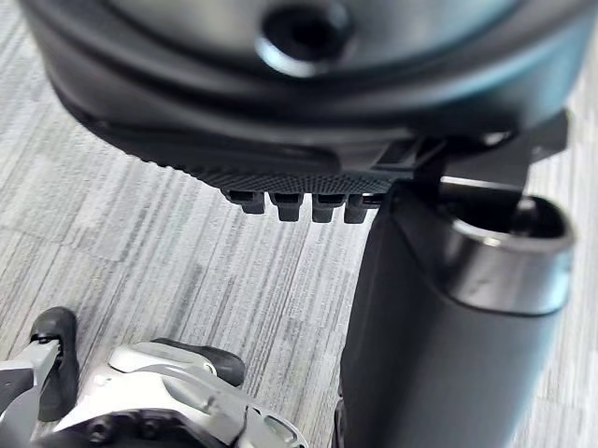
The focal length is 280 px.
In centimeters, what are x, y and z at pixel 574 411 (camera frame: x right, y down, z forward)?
(79.8, 52.1, 81.2)

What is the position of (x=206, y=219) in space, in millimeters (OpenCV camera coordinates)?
(-218, -39, 593)

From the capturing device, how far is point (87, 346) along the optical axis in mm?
509

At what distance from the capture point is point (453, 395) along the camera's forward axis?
45 mm

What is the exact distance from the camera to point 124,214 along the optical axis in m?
0.553

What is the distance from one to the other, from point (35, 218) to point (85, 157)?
144mm

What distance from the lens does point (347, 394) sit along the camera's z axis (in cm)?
6.3

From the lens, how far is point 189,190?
1.939 feet

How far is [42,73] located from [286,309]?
2.265 feet

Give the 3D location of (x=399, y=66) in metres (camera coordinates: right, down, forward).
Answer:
(0.014, -0.026, 0.042)

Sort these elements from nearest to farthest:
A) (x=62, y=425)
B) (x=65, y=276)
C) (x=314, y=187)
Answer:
(x=314, y=187) → (x=62, y=425) → (x=65, y=276)

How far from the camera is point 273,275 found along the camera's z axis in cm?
61.6

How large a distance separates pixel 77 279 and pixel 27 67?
0.438 metres

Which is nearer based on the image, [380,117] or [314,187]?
[380,117]

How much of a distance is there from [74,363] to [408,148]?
26.19 inches

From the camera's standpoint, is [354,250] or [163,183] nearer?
[163,183]

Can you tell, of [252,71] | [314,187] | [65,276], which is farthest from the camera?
[65,276]

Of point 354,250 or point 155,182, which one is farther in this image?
point 354,250

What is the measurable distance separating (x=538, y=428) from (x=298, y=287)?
0.811 meters

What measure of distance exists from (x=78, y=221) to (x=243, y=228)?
304 mm

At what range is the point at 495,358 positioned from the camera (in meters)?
0.042

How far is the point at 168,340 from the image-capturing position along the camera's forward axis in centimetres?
54.3

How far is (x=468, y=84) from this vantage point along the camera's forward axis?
0.134 feet
